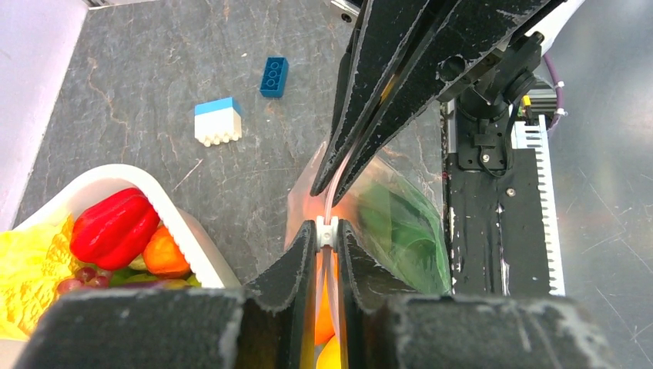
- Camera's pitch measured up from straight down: 21 deg
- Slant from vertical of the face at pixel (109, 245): 21 deg
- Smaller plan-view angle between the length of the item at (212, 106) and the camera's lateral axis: 4 deg
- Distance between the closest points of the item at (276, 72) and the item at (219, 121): 1.6 inches
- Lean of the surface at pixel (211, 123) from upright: 89 deg
